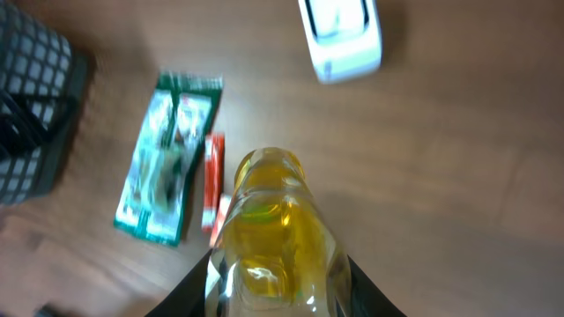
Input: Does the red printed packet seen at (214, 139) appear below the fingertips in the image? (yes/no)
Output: No
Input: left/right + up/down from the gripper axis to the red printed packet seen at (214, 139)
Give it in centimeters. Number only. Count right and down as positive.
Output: -11.0, 9.8
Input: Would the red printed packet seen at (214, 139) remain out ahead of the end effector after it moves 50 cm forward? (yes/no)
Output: No
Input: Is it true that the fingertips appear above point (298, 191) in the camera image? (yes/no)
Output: No
